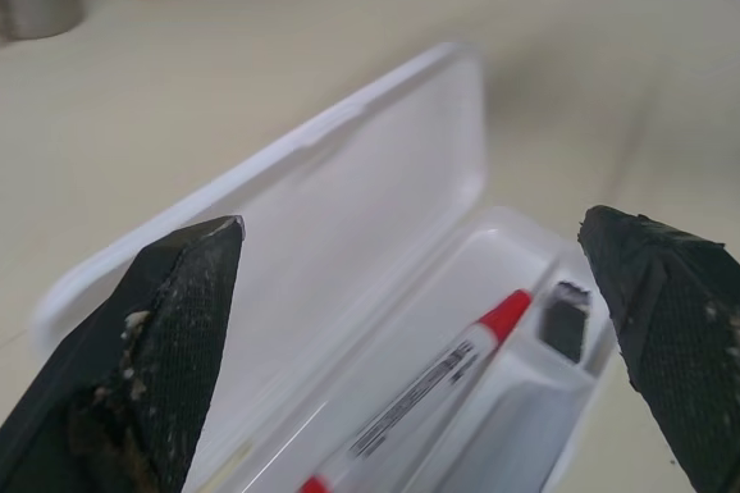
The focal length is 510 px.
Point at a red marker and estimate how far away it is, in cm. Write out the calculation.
Pixel: (339, 474)
Edge pixels: (409, 387), (432, 411)
Span in the image = √((432 - 409)² + (411 - 387)²) = 33 px
True span ≈ 1.3 cm
Distance from the camera = focal length × true span / span in the image = 510 × 1.3 / 33 = 20.1 cm
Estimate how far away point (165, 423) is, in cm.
6.6
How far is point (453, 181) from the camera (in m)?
0.270
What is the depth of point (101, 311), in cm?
6.5
